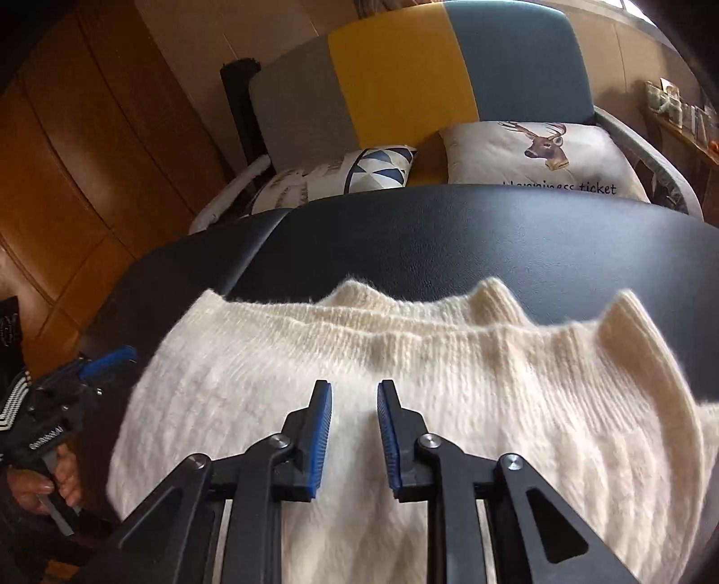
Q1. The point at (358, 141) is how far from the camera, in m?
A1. 0.750

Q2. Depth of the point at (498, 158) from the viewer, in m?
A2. 0.464

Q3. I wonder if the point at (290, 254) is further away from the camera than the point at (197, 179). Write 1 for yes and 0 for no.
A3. 0

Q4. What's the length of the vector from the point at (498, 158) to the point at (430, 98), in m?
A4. 0.304

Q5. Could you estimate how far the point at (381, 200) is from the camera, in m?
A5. 0.335

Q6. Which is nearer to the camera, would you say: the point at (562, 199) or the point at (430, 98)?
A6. point at (562, 199)

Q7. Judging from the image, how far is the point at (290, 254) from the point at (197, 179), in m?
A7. 1.262

